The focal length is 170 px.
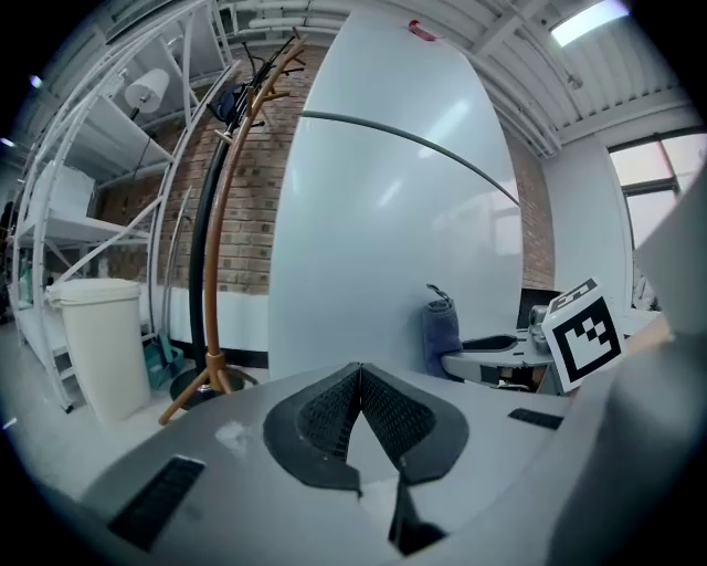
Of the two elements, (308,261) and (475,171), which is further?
(475,171)

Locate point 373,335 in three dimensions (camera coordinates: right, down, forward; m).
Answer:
(0.020, 0.064, 0.201)

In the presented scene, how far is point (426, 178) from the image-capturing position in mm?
210

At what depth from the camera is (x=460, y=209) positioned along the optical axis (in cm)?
23.0

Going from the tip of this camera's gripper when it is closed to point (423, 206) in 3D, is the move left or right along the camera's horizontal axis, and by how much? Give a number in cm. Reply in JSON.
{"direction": "right", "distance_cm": 8.3}

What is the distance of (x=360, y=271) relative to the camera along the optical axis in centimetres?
19.3

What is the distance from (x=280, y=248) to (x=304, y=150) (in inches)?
4.97

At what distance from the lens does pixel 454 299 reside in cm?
23.4

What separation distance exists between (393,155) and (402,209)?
0.267 ft

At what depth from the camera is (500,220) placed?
0.27 meters

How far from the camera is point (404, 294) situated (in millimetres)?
209

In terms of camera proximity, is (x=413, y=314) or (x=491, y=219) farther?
(x=491, y=219)

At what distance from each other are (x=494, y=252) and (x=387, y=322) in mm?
250

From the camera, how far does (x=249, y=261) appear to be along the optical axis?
0.70 metres

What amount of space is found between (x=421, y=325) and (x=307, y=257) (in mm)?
171

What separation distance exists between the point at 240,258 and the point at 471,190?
867 millimetres

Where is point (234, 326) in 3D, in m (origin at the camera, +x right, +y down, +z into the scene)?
(-0.576, 0.204, 0.672)

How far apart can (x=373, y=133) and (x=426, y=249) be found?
0.18 meters

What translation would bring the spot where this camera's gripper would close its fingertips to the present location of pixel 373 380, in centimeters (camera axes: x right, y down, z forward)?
(0.2, 0.5, -1.7)

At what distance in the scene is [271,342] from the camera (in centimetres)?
17.0

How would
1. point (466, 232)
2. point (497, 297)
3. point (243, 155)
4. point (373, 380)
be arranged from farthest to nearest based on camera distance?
point (243, 155) > point (497, 297) > point (466, 232) > point (373, 380)

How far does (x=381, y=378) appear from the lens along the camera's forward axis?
0.09m

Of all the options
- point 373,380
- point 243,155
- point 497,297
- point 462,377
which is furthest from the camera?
point 243,155

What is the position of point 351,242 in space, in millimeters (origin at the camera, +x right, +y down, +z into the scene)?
(-7, -47, 190)

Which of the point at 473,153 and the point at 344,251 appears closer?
the point at 344,251

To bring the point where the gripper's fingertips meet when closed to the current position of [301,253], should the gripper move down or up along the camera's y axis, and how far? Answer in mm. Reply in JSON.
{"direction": "up", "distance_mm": 85}

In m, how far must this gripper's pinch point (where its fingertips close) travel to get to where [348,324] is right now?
0.08
